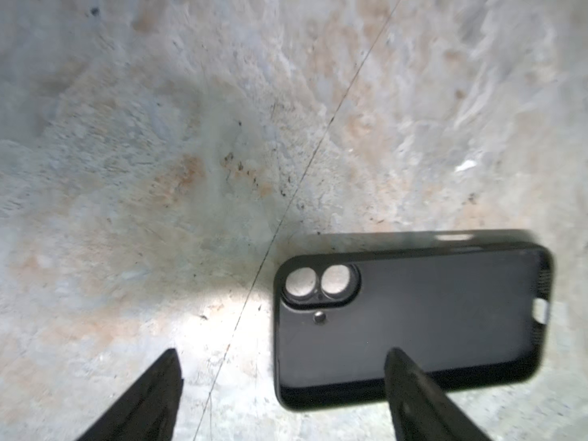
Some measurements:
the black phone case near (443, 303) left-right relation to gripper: Right.
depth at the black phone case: 14.6 cm.
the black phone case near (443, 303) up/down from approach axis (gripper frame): Down by 2.1 cm.
